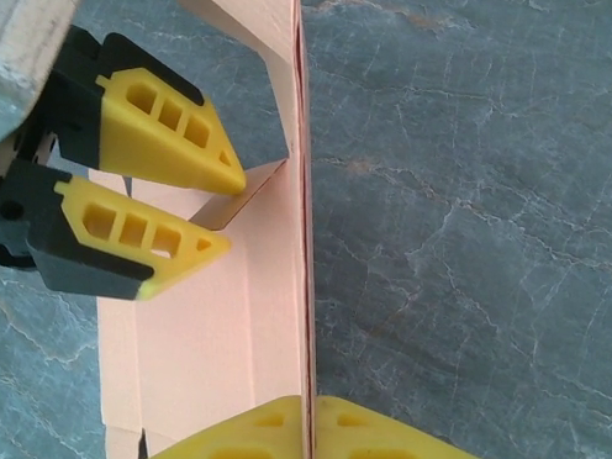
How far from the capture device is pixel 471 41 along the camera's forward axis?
0.961ft

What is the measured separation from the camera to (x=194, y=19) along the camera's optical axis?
1.130 feet

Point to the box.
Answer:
(199,328)

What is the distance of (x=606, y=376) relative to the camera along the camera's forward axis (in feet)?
0.815

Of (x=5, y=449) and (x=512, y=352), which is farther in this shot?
(x=5, y=449)

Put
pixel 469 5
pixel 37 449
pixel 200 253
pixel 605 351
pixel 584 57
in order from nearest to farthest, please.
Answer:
pixel 200 253 < pixel 605 351 < pixel 584 57 < pixel 469 5 < pixel 37 449

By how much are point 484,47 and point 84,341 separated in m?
0.321

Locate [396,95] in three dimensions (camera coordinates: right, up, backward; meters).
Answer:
(0.056, 0.083, -0.299)

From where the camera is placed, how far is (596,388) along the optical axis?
0.249 meters

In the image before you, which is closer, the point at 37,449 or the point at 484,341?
the point at 484,341

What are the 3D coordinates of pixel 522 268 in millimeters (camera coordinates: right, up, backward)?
(121, -22, -267)

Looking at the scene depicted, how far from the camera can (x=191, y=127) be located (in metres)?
0.183

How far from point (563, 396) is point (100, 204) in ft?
0.806

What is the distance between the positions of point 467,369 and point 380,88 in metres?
0.176

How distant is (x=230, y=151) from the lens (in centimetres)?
19.0

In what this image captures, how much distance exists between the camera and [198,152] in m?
0.179

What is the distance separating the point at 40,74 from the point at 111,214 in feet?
0.195

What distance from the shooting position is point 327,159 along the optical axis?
0.305m
